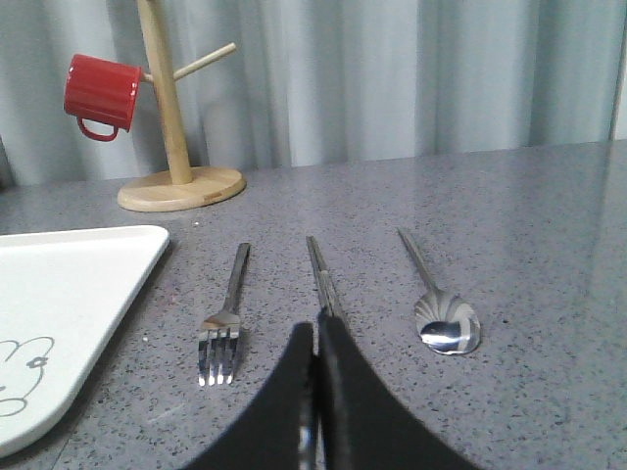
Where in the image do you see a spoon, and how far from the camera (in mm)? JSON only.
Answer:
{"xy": [443, 318], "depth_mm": 301}

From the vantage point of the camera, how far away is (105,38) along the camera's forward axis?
609 mm

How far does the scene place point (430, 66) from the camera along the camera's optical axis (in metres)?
0.63

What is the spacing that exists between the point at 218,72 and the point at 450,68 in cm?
30.5

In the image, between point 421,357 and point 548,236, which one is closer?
point 421,357

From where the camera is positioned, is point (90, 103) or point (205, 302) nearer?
point (205, 302)

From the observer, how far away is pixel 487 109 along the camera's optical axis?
66.1 cm

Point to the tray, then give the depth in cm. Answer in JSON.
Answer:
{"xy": [58, 284], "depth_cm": 38.2}

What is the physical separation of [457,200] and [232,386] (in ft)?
1.08

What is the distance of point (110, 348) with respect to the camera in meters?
0.30

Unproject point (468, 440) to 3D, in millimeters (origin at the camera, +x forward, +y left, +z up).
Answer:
(215, -70, -96)

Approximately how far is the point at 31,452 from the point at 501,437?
214 millimetres

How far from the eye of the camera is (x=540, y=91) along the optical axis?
662mm

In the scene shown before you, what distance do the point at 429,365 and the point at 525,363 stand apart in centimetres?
5.0

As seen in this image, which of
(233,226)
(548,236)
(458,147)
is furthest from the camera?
(458,147)

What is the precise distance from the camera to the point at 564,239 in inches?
15.71

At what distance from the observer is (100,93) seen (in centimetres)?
50.2

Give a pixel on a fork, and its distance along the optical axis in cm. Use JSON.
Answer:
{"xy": [222, 329], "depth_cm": 29.2}

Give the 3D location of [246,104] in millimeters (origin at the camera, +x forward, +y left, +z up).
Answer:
(652, 86, 161)

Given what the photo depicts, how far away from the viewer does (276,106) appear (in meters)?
0.65
